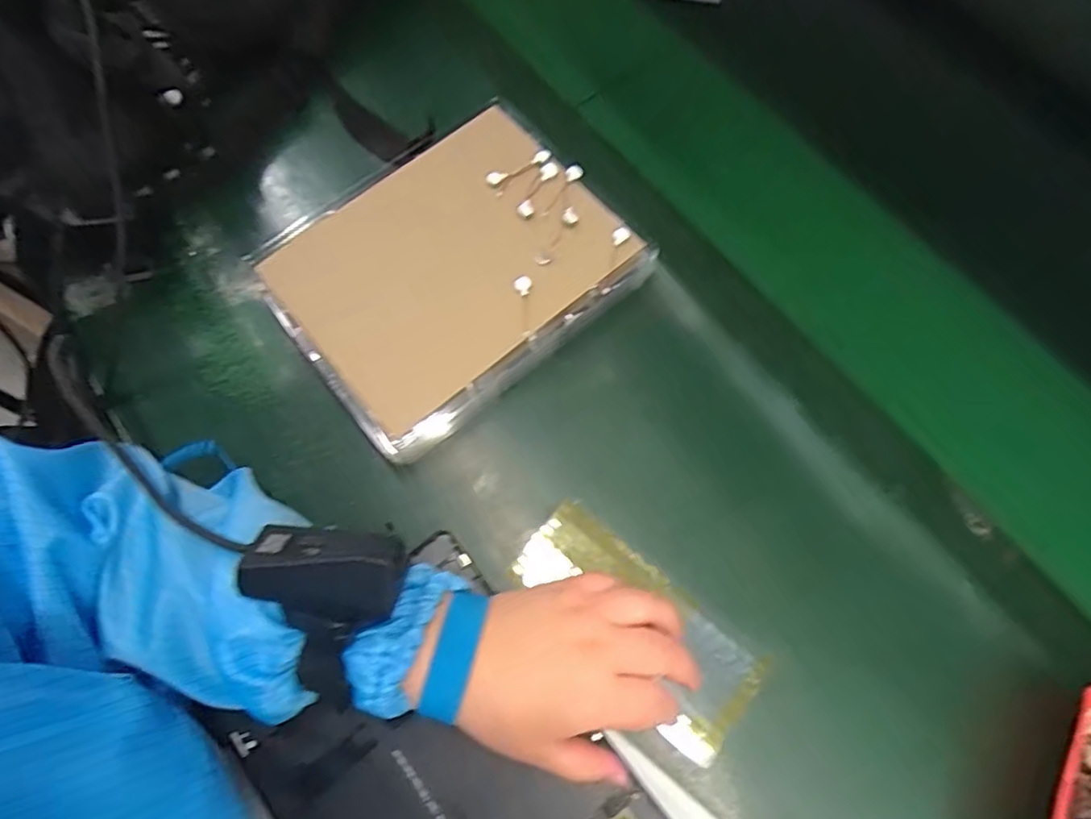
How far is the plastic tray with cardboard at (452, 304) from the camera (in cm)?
40.7
